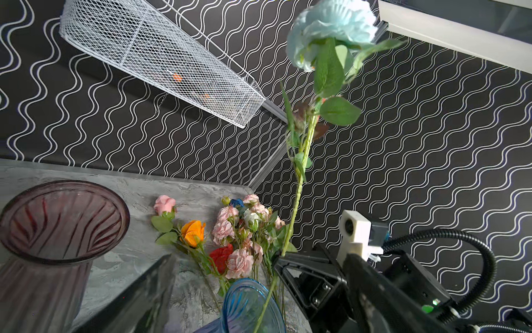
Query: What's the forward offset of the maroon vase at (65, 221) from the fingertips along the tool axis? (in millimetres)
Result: 97
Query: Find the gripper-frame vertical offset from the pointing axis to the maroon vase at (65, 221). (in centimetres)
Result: 6.9 down
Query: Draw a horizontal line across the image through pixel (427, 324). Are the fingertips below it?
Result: no
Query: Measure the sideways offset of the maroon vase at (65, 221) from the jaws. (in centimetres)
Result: 22.6 left
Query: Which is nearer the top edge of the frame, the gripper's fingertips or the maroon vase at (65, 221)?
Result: the maroon vase at (65, 221)
